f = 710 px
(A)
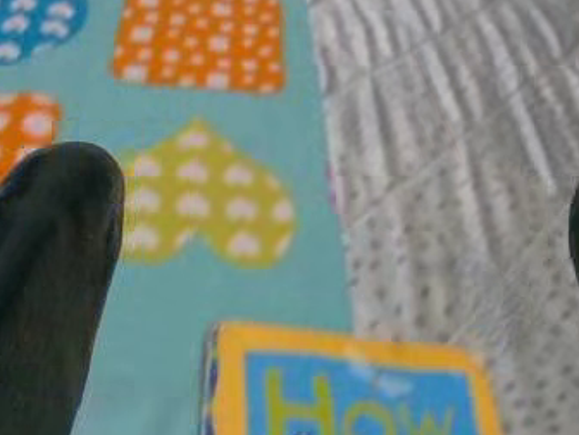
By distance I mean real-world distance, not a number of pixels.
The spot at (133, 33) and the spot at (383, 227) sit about 25.6 cm from each other.
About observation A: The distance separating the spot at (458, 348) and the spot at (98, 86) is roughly 31.2 cm.
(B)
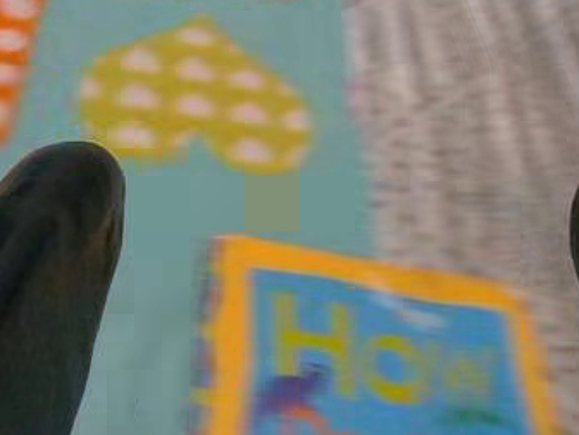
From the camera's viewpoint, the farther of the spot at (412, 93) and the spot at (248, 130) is the spot at (412, 93).
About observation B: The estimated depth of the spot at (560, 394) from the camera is 35.5 cm.
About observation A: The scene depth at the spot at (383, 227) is 49.6 cm.
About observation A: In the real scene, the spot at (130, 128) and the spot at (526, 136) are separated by 33.4 cm, point to point.
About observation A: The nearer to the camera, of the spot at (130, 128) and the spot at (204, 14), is the spot at (130, 128).
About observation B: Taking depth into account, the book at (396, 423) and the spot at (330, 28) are 27.6 cm apart.
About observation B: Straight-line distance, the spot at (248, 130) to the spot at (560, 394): 21.4 cm.
